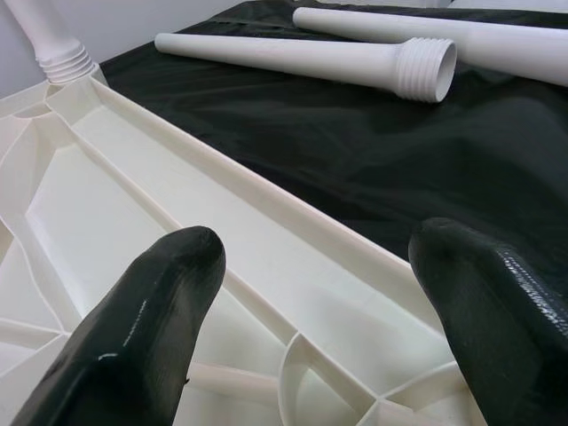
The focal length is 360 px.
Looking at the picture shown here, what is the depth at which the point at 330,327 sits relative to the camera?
5.88 inches

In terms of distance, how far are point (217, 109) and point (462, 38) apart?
0.231 m

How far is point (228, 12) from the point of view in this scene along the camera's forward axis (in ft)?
1.982

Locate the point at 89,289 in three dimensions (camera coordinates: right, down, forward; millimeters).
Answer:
(-103, 40, 187)

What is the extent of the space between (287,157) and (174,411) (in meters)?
0.219

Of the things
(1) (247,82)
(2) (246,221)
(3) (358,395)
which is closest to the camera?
(3) (358,395)

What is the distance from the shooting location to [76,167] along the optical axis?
0.284m

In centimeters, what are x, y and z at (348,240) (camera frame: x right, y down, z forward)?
(3.0, 1.3, 16.8)

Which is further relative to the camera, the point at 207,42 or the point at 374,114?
the point at 207,42

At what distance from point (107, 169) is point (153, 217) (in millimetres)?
76

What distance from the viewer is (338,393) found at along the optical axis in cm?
13.3

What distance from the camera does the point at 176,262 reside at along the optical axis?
0.074 meters

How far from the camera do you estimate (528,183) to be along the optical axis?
8.10 inches

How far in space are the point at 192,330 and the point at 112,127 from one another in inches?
11.36

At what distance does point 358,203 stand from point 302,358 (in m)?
0.108

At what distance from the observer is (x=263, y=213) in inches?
8.20

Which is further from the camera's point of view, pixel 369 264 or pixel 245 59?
pixel 245 59

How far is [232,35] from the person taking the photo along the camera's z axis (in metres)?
0.563

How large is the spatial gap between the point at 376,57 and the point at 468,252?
251 millimetres

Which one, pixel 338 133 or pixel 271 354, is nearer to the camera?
pixel 271 354

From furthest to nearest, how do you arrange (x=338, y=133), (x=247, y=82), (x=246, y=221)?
1. (x=247, y=82)
2. (x=338, y=133)
3. (x=246, y=221)

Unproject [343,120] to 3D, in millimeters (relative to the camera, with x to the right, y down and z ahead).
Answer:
(49, -77, 297)

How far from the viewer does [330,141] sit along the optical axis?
10.95 inches
